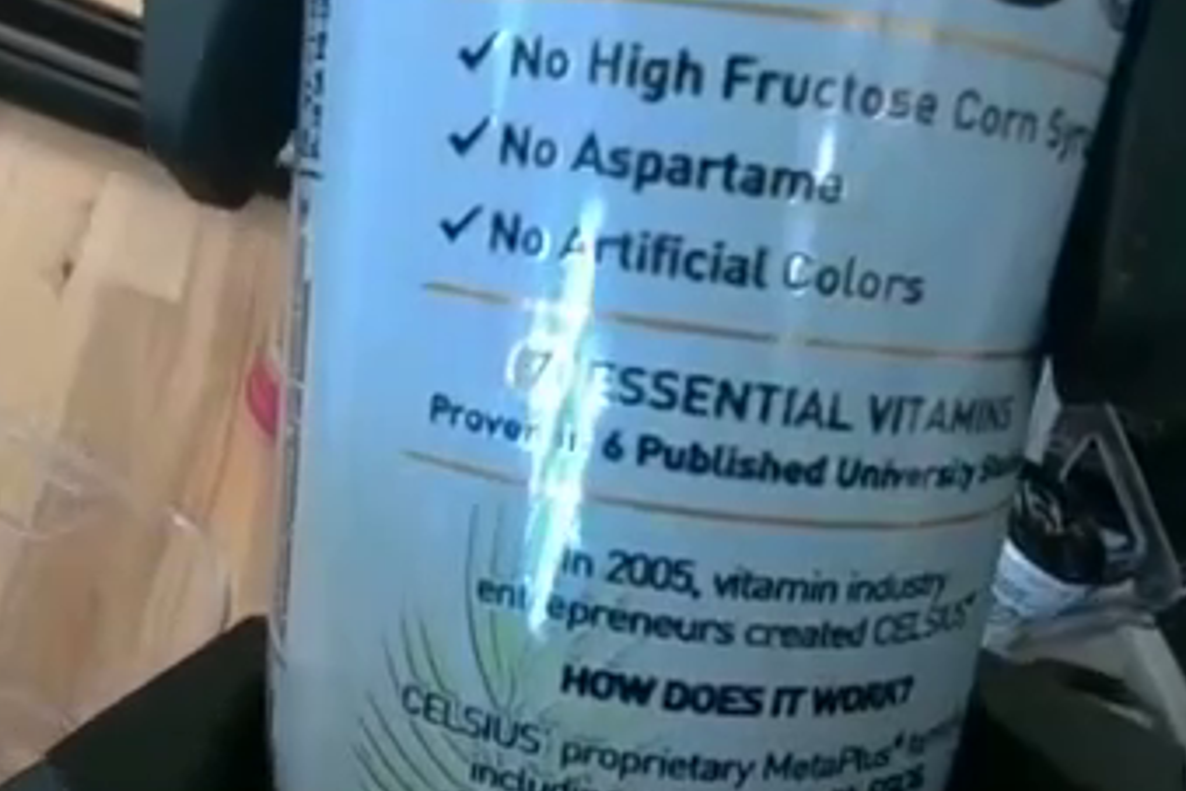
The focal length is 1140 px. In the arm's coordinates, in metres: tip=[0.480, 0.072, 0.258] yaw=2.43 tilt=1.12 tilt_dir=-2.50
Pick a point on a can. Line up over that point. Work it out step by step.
Can: pixel (704, 99)
Where the gripper would land: (594, 672)
Error right in the picture: about -0.024 m, ignoring height (the point only appears right of the landing spot because of the viewpoint)
Error up in the picture: about -0.004 m
Picture right, in the arm's axes = (cos(yaw), sin(yaw)) = (cos(2.43), sin(2.43)) = (-0.757, 0.653)
Picture up, in the arm's axes = (-sin(yaw), cos(yaw)) = (-0.653, -0.757)
Move = error right * picture right + error up * picture up = -0.024 * (-0.757, 0.653) + (-0.004) * (-0.653, -0.757) = (0.021, -0.013) m
Target = tip + move = (0.480, 0.072) + (0.021, -0.013) = (0.501, 0.059) m
Length of the move = sqrt(0.021^2 + (-0.013)^2) = 0.025 m
Lined up before the move (within 0.02 m)? 0.025 >= 0.02, so no
